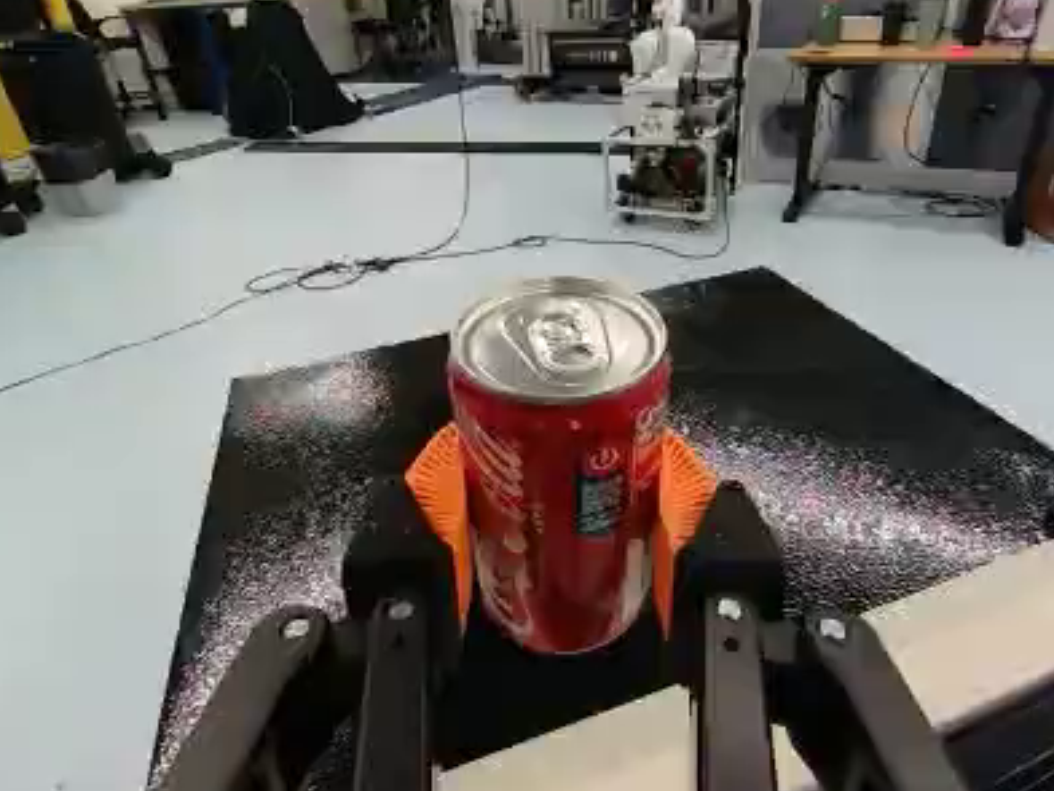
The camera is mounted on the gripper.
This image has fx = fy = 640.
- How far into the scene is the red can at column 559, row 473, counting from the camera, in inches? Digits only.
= 6.4
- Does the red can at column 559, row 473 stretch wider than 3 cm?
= yes
